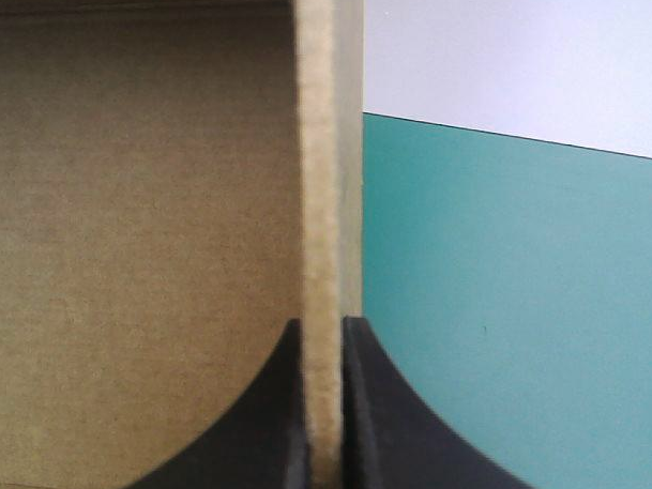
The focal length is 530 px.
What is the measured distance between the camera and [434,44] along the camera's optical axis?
629mm

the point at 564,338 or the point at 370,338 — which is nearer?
the point at 370,338

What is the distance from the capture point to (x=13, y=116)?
186mm

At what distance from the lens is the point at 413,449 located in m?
0.072

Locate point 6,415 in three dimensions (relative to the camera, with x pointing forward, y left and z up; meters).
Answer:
(0.212, 0.125, -0.067)

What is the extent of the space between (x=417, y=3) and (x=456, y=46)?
91mm

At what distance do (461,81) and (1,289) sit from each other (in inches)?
20.77

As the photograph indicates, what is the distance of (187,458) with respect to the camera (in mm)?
68

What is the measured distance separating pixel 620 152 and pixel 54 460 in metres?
0.532

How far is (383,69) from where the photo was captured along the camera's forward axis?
0.635 meters

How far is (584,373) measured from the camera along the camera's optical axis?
0.439m

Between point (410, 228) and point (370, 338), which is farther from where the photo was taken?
point (410, 228)

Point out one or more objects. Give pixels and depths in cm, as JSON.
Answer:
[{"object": "cover", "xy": [516, 307], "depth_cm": 47.5}]

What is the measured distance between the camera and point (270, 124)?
17.7cm

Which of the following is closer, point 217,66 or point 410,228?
point 217,66

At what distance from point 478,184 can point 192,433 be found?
0.417 metres

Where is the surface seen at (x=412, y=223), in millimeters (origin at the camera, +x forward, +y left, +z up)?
(537, -88, 22)

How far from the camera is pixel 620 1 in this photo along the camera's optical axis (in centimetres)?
59.1
